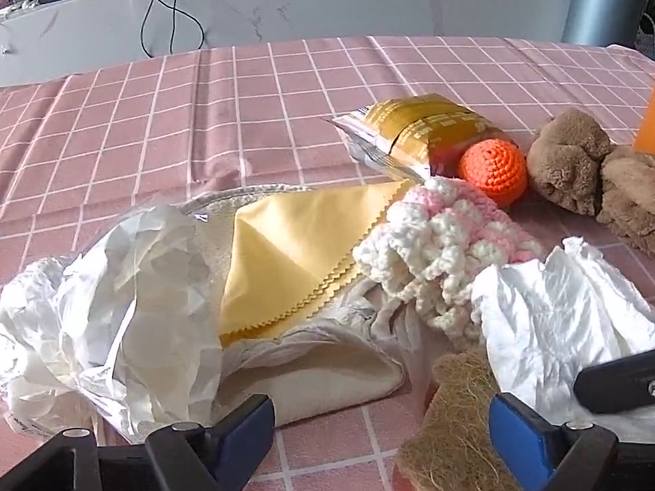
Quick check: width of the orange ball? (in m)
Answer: roughly 0.042 m
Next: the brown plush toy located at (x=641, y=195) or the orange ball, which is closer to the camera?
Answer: the brown plush toy
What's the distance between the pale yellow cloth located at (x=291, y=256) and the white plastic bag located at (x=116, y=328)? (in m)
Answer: roughly 0.133 m
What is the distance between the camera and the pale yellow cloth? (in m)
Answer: roughly 0.261 m
